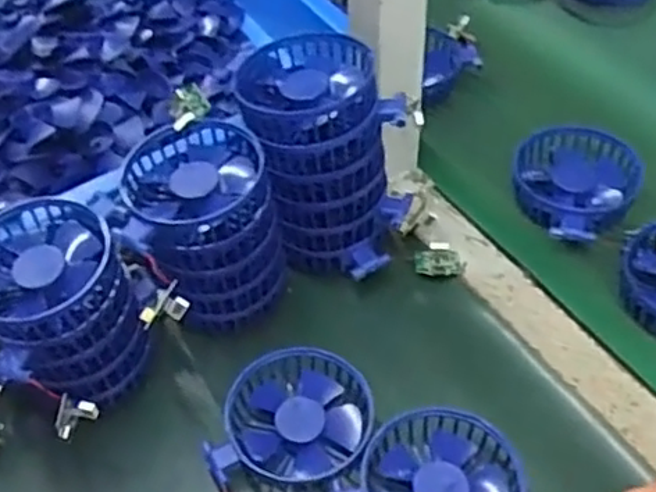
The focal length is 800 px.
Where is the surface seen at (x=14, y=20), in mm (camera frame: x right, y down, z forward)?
(-262, -189, 650)

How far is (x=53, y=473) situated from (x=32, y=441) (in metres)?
0.03

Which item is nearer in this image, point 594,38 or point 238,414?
point 238,414

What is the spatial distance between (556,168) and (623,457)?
0.23m

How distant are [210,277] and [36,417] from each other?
0.506 feet

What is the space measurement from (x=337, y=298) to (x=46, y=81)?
29.1 centimetres

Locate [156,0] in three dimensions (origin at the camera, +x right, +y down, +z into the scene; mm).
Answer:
(-156, -223, 717)

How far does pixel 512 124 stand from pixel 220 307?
0.32m

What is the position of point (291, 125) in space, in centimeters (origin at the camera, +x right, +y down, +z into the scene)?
(-2.3, -7.4, 48.9)

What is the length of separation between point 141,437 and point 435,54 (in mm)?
425

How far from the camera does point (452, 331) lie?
21.64 inches

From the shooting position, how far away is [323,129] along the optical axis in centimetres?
48.1

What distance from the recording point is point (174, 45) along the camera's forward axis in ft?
2.27

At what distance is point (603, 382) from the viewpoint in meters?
0.51

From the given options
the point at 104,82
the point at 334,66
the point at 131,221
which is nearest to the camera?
the point at 131,221

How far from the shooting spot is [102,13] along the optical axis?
68.1 cm

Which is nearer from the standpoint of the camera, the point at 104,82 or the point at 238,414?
the point at 238,414

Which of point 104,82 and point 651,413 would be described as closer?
point 651,413

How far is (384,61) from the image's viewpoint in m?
0.55

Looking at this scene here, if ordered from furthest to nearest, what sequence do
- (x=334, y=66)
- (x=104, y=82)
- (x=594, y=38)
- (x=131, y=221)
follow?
(x=594, y=38), (x=104, y=82), (x=334, y=66), (x=131, y=221)

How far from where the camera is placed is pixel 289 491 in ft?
1.57

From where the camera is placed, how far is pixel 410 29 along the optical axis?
21.22 inches

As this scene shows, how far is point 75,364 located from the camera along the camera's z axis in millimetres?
458
